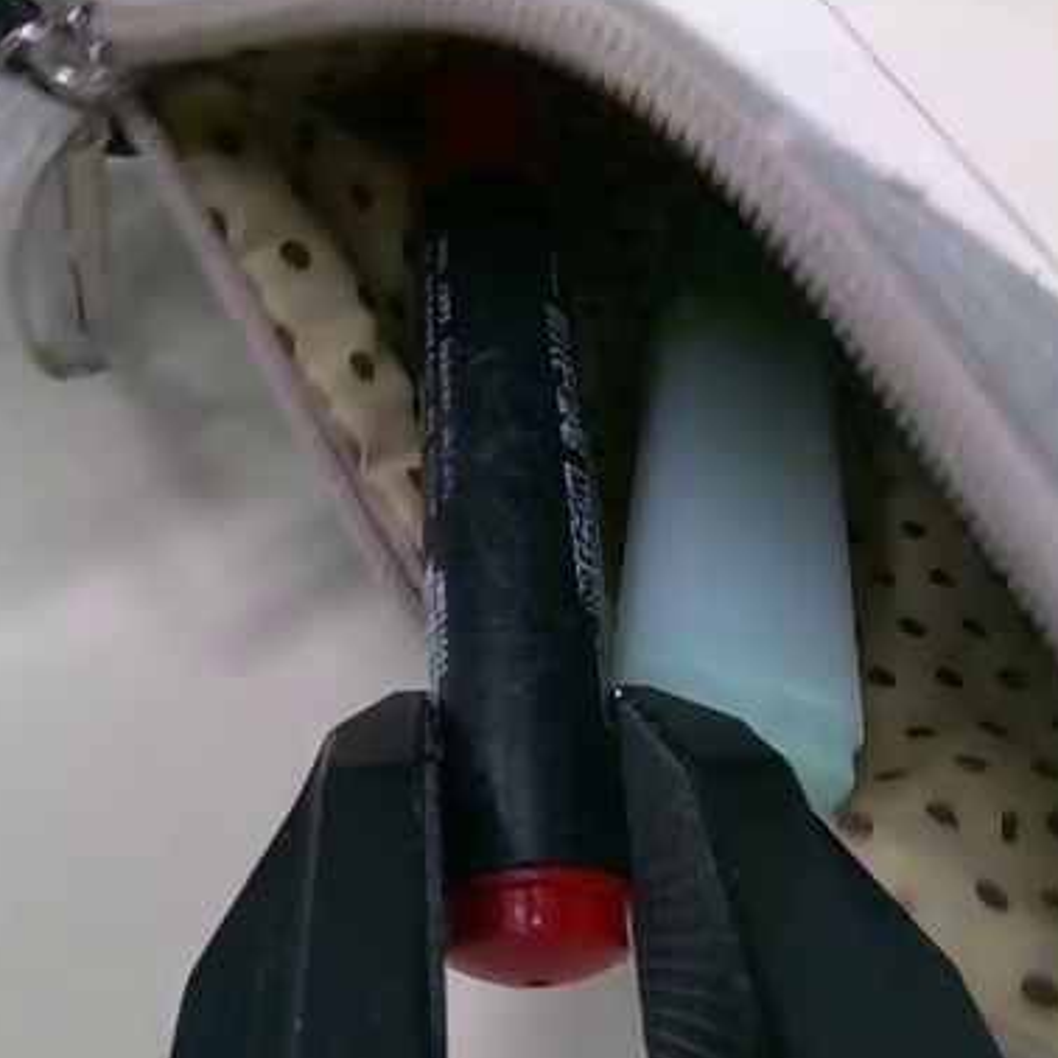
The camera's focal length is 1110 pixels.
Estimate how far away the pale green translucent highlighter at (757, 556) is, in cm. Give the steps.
True size ≈ 2.5 cm
Edges: (625, 556), (846, 556)
Apparent size = 846 - 625 = 221 px
Depth = focal length * true size / apparent size = 1110 * 2.5 / 221 = 12.6 cm
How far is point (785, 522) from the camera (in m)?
0.126
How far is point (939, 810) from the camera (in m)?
0.121
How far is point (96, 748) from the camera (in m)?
0.140
